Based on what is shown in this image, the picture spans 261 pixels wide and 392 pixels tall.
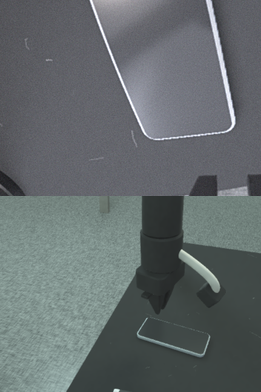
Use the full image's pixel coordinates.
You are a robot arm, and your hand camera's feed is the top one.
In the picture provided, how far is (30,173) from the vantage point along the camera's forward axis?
0.315 metres

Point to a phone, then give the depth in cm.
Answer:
(160,28), 15.5 cm

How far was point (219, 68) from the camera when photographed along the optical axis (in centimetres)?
15.8

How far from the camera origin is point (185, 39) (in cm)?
15.4

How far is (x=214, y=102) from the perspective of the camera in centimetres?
17.3

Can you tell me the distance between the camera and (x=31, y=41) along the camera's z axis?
7.90 inches
